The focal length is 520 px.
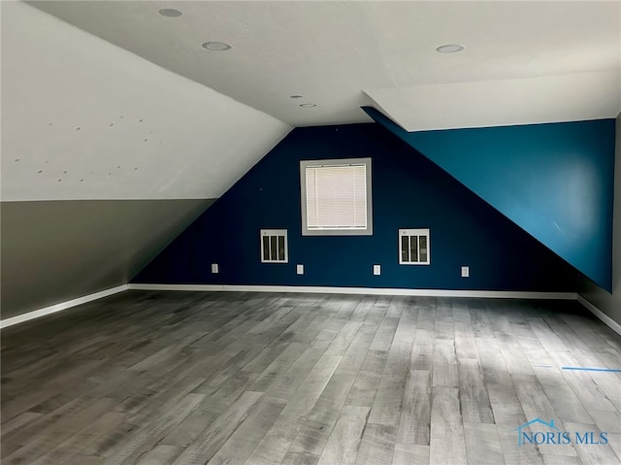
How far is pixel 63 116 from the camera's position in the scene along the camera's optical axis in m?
3.04

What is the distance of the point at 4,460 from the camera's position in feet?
8.13

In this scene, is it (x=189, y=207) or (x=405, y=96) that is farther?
(x=189, y=207)

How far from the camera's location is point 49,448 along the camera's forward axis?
2594 millimetres

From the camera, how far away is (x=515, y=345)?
13.7ft

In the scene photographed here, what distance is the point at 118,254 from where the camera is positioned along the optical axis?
19.1ft

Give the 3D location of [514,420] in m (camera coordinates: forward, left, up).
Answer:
(2.80, -1.11, -1.02)

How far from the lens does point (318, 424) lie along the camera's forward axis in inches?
110

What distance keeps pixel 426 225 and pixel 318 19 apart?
3.92m

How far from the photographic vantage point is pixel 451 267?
604 centimetres

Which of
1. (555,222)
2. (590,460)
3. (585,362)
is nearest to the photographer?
(590,460)

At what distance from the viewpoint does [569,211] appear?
4.65 metres

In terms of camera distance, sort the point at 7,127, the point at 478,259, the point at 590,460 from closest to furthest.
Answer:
the point at 590,460 < the point at 7,127 < the point at 478,259

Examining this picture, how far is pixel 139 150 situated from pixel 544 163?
3530mm

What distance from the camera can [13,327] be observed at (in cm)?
492

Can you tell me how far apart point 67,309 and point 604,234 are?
547 cm

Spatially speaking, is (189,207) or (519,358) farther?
(189,207)

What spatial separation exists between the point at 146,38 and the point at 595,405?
127 inches

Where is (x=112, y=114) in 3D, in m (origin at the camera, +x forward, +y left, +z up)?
(3.34, 1.28, 0.77)

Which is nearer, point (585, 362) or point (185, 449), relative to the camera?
point (185, 449)

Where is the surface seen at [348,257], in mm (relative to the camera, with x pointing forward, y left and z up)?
(6352, -472, -310)

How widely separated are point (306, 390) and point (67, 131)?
2.20 meters

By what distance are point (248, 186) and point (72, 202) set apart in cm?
282
